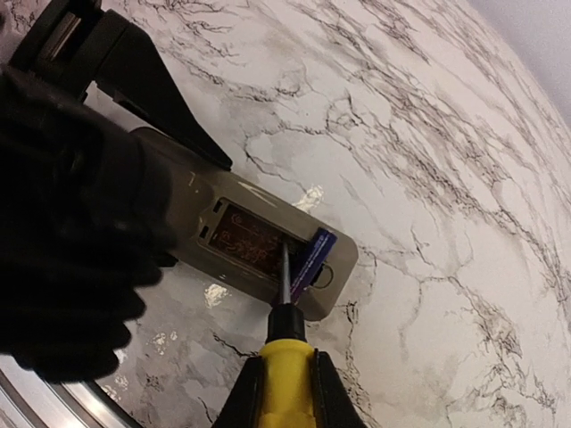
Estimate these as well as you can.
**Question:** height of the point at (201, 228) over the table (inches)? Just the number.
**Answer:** 1.1

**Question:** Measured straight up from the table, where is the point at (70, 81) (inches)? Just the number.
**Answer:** 3.6

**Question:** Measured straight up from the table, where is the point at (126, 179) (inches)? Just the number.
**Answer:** 5.3

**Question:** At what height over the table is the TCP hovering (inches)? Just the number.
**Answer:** 2.5

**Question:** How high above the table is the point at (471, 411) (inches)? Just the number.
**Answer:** 0.0

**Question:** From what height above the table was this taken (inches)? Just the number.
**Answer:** 6.4

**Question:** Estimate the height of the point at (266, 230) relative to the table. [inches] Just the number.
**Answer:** 1.1

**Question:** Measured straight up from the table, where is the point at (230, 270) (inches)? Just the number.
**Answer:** 0.8

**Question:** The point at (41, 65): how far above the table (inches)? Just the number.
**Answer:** 3.8

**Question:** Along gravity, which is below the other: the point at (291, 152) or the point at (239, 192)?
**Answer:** point at (291, 152)

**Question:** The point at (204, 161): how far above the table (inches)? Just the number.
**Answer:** 1.4

